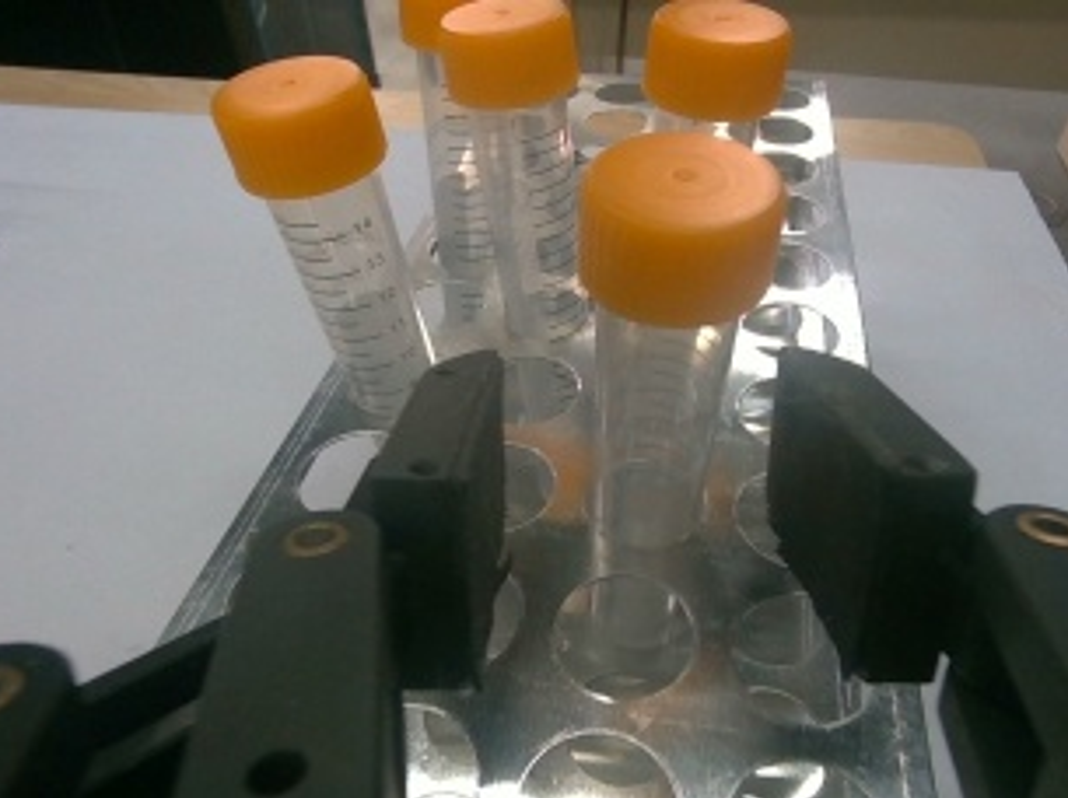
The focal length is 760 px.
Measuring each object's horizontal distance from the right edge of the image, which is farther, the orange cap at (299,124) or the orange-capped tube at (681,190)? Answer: The orange cap.
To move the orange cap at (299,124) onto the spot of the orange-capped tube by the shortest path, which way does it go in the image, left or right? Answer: Right.
